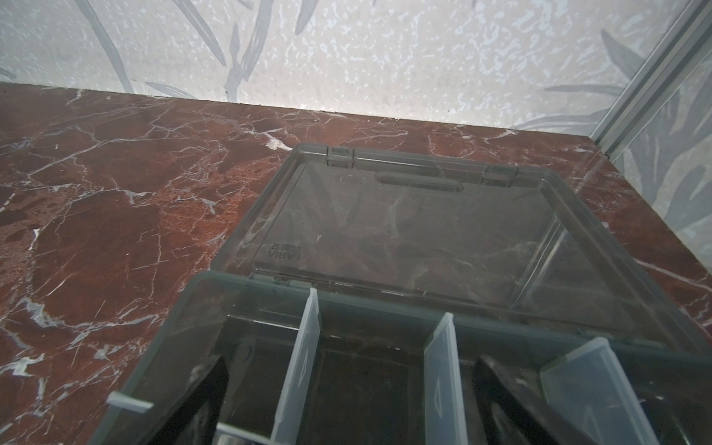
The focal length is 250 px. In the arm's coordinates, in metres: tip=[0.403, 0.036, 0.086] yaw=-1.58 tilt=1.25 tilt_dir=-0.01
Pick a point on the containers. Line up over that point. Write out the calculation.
Containers: at (362, 389)
Going straight down, the gripper lands at: (347, 409)
Gap right in the picture ≈ 0.009 m
Gap up in the picture ≈ 0.010 m
Picture right, in the arm's axes = (cos(yaw), sin(yaw)) = (cos(-1.58), sin(-1.58)) = (-0.009, -1.000)
Picture up, in the arm's axes = (-sin(yaw), cos(yaw)) = (1.000, -0.009)
Move = gap right × picture right + gap up × picture up = 0.009 × (-0.009, -1.000) + 0.010 × (1.000, -0.009) = (0.010, -0.009) m
Target = tip + move = (0.403, 0.036) + (0.010, -0.009) = (0.413, 0.027) m
Distance to move = √(0.010² + (-0.009)²) = 0.013 m
Lined up already (within 0.02 m)? 0.013 < 0.02, so yes
